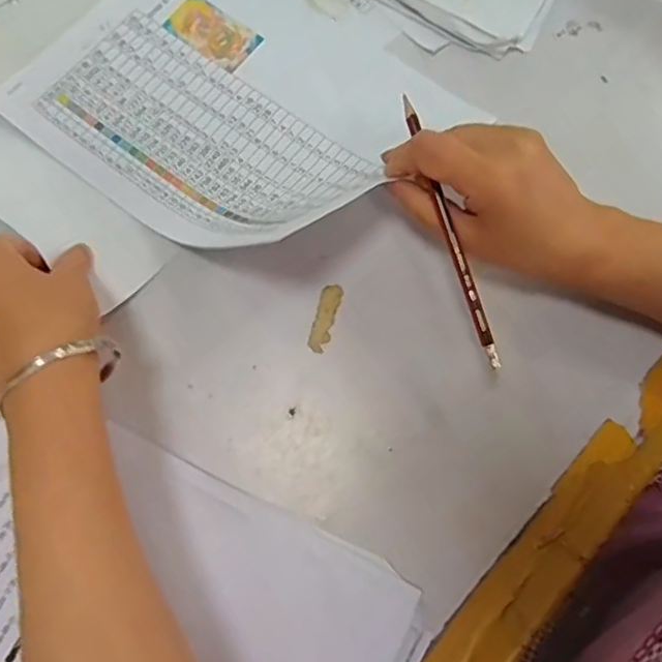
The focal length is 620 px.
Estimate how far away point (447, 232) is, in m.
0.370
